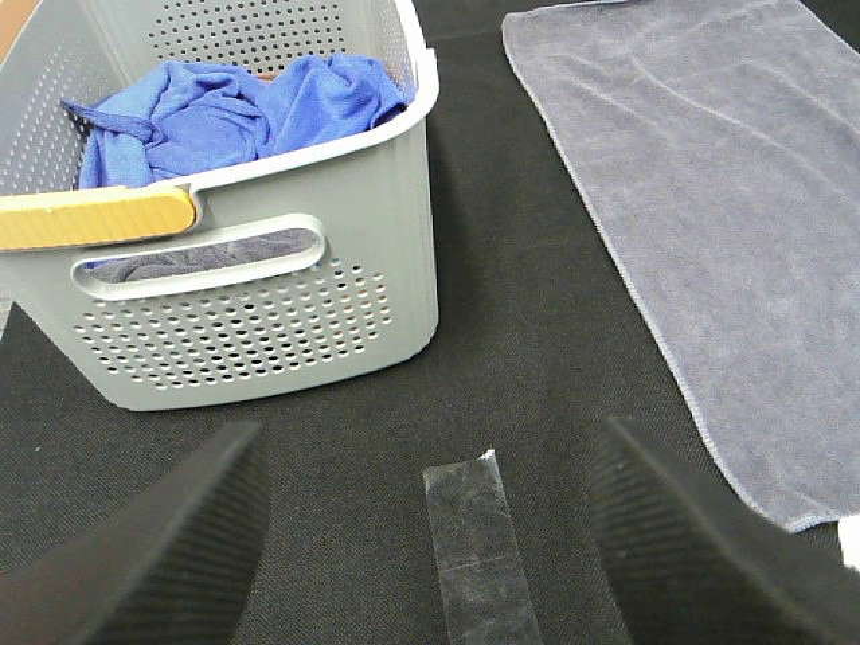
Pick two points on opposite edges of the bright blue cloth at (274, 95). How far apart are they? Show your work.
Real size ≈ 22.5 cm
Opposite edges: (90, 138), (383, 70)
Apparent size = √((383 - 90)² + (138 - 70)²) = 301 px
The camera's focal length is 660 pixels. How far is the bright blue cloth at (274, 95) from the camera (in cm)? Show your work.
Depth = focal length × real size / apparent size = 660 × 22.5 / 301 = 49.3 cm
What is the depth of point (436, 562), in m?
0.355
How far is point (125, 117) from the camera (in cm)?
47.3
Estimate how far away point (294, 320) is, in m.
0.380
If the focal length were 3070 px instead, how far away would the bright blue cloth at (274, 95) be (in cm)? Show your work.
Depth = focal length × real size / apparent size = 3070 × 22.5 / 301 = 229.5 cm
